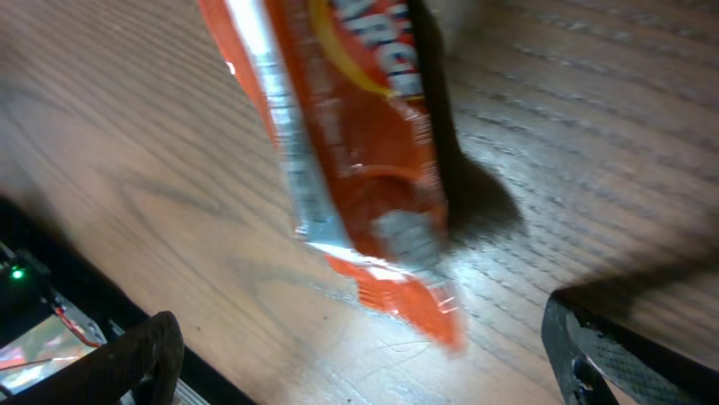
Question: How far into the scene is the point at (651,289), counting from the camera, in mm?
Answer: 79 millimetres

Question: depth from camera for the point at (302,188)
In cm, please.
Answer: 8 centimetres

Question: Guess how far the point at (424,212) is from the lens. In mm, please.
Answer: 81 millimetres

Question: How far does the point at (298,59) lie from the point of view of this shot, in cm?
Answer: 7 centimetres

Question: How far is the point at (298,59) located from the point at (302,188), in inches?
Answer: 1 inch

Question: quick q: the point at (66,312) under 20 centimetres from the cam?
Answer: nope

